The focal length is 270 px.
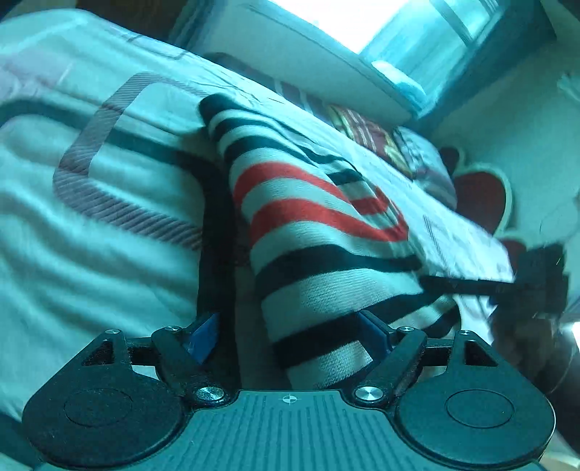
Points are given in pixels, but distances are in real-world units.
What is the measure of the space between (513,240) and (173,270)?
2125mm

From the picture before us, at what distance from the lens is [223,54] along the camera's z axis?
135.7 cm

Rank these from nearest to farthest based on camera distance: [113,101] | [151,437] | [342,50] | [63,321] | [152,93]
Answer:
[151,437], [63,321], [113,101], [152,93], [342,50]

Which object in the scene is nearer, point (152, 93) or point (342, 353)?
point (342, 353)

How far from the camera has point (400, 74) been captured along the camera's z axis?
208.5cm

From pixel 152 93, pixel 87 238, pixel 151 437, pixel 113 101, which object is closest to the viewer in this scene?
pixel 151 437

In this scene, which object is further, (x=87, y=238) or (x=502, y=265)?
(x=502, y=265)

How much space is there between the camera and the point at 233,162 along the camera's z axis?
17.3 cm

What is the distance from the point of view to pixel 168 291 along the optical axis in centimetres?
13.8

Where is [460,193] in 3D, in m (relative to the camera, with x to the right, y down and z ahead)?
(1.427, -0.489, 1.900)

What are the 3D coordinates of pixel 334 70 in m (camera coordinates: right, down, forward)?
(0.322, -1.309, 1.621)

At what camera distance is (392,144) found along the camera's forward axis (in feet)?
5.357

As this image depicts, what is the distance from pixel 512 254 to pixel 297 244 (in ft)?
6.725

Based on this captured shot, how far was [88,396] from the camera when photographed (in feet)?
0.163

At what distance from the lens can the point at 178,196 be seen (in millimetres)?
174

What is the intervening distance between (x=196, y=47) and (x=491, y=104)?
250.8cm

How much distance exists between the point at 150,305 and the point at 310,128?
0.352 meters

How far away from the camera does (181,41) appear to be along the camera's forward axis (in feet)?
3.791

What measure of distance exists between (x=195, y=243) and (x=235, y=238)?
31mm

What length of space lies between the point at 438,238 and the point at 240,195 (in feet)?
1.509

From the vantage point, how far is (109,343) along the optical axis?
7.7 centimetres

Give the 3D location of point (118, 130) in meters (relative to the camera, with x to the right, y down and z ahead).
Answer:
(-0.136, -0.096, 0.167)

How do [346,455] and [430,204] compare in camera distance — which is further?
[430,204]
